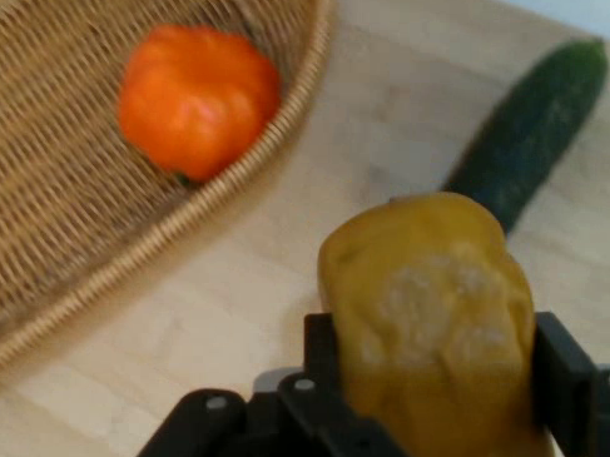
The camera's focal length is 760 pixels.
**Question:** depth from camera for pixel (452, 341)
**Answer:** 15.9 cm.

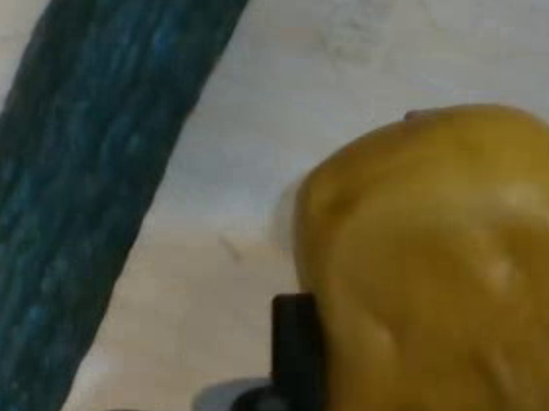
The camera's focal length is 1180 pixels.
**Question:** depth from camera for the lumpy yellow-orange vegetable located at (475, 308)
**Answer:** 16.3 cm.

